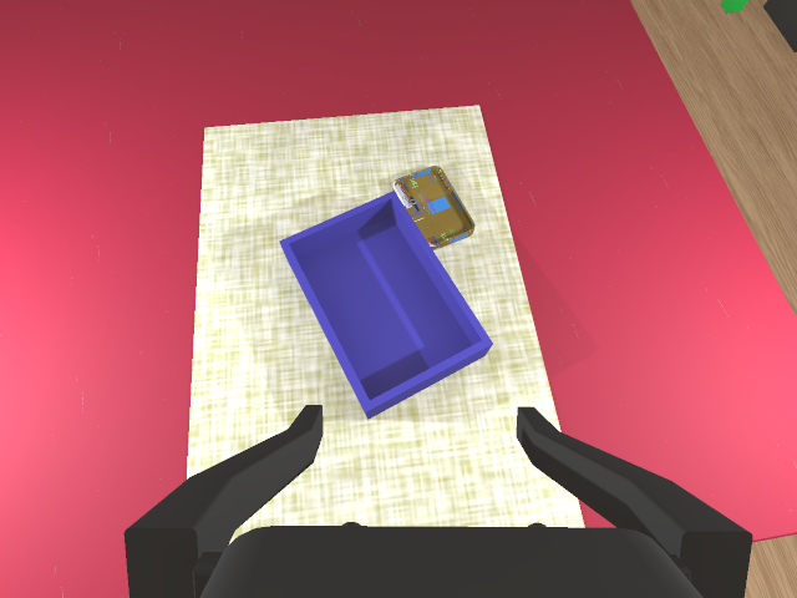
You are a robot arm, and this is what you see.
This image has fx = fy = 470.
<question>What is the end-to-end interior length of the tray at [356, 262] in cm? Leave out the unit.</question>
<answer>19</answer>
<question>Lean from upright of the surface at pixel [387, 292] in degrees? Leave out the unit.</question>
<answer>90</answer>
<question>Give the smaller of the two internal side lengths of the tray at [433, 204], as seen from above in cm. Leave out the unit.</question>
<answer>6</answer>
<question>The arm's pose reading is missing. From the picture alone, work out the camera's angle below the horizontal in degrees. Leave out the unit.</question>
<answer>67</answer>
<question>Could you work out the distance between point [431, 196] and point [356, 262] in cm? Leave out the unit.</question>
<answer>13</answer>
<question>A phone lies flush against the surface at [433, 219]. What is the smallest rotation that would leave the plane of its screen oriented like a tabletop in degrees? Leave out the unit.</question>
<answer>0</answer>
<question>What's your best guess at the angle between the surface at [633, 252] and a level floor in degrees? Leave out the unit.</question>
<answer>0</answer>
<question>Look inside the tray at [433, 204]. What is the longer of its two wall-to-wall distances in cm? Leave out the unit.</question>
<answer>10</answer>
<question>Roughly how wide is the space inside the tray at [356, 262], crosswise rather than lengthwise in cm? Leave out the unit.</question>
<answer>13</answer>
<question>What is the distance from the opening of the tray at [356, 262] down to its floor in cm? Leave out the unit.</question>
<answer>4</answer>
